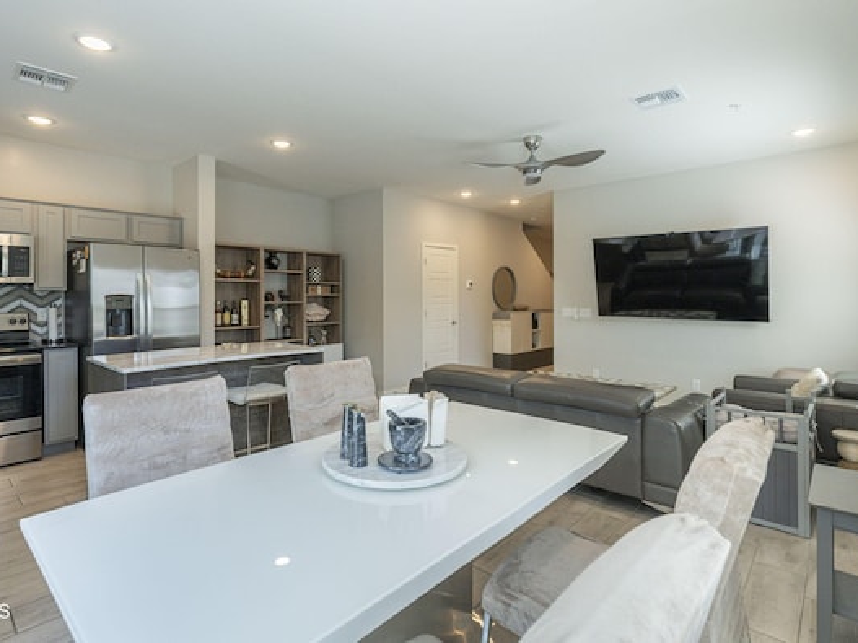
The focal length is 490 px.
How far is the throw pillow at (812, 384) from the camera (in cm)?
341.4
